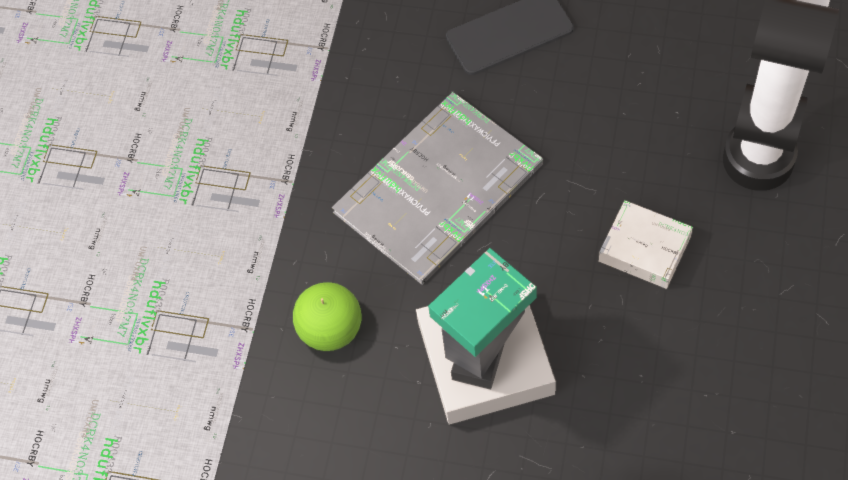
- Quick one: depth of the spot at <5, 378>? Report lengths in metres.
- 2.38 m
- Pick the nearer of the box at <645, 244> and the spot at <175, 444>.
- The box at <645, 244>
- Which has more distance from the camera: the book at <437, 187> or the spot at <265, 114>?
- The spot at <265, 114>
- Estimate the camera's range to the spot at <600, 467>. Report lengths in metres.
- 1.54 m
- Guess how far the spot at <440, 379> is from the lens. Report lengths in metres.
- 1.56 m
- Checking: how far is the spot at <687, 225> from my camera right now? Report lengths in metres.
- 1.64 m
